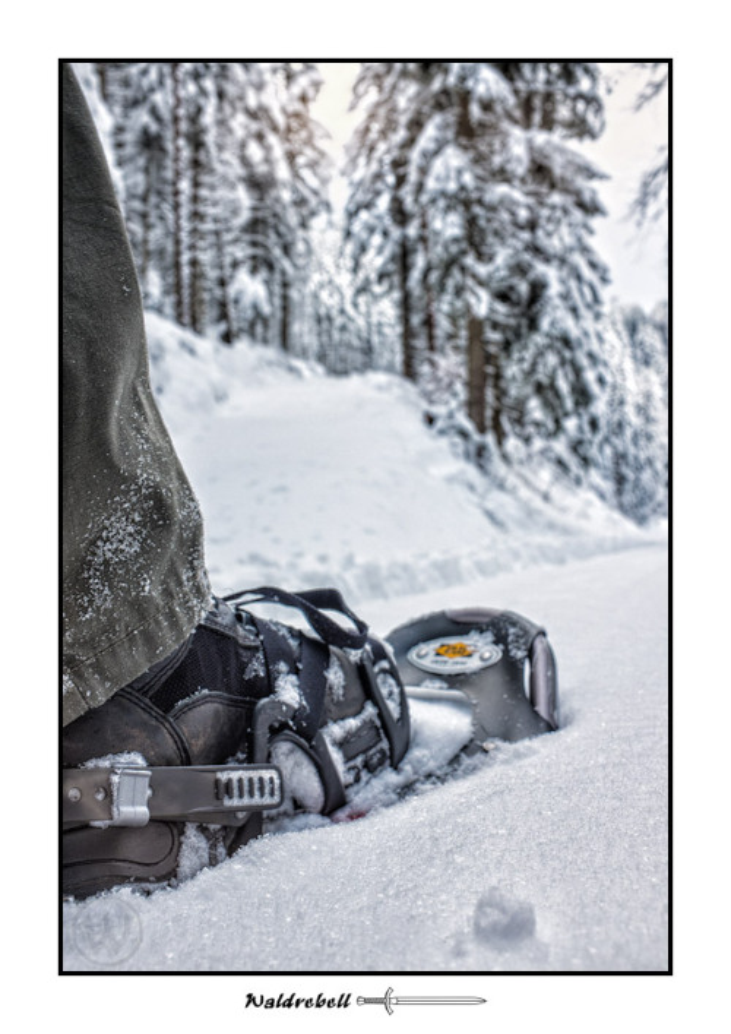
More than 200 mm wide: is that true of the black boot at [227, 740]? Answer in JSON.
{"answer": false}
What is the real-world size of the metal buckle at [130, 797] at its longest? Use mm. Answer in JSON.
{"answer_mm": 34}
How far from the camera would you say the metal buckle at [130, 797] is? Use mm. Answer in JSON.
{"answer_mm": 554}
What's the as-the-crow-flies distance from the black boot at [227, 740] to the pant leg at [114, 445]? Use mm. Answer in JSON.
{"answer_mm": 206}
